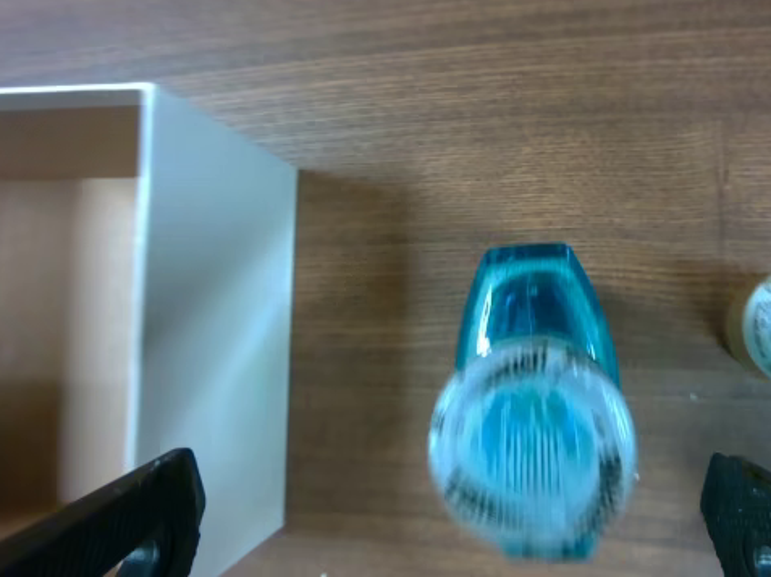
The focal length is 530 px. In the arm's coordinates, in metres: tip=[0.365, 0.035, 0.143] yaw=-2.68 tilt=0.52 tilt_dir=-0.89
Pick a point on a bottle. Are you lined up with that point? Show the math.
Bottle: pixel (532, 432)
Spot straight below the gripper: (464, 476)
Gap right in the image ≈ 0.012 m
Gap up in the image ≈ 0.012 m
Image right, in the arm's axes = (cos(yaw), sin(yaw)) = (cos(-2.68), sin(-2.68)) = (-0.895, -0.445)
Image up, in the arm's axes = (-sin(yaw), cos(yaw)) = (0.445, -0.895)
Move = gap right * image right + gap up * image up = 0.012 * (-0.895, -0.445) + 0.012 * (0.445, -0.895) = (-0.005, -0.016) m
Target = tip + move = (0.365, 0.035) + (-0.005, -0.016) = (0.360, 0.019) m
Length of the move = sqrt((-0.005)^2 + (-0.016)^2) = 0.017 m
Lined up (within 0.02 m)? 0.017 < 0.02, so yes
